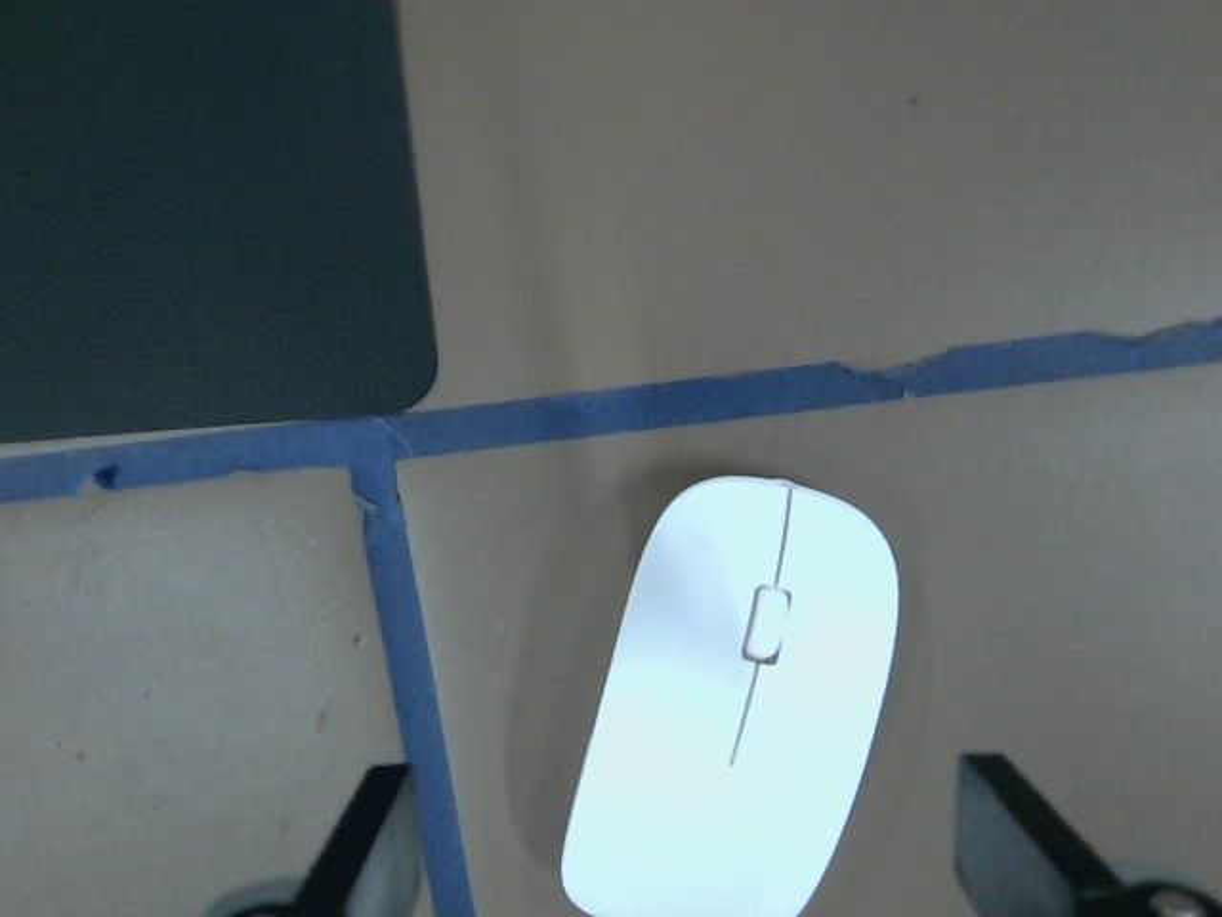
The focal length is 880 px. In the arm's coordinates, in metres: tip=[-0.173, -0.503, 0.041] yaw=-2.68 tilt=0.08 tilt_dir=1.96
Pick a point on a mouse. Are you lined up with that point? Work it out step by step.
Mouse: at (745, 686)
Going straight down, the gripper lands at: (673, 713)
Offset right in the image ≈ 0.015 m
Offset up in the image ≈ 0.006 m
Image right, in the arm's axes = (cos(yaw), sin(yaw)) = (cos(-2.68), sin(-2.68)) = (-0.895, -0.445)
Image up, in the arm's axes = (-sin(yaw), cos(yaw)) = (0.445, -0.895)
Move = offset right × image right + offset up × image up = 0.015 × (-0.895, -0.445) + 0.006 × (0.445, -0.895) = (-0.011, -0.012) m
Goal = tip + move = (-0.173, -0.503) + (-0.011, -0.012) = (-0.184, -0.515) m
Distance to move = √((-0.011)² + (-0.012)²) = 0.016 m
Lined up (within 0.02 m)? 0.016 < 0.02, so yes
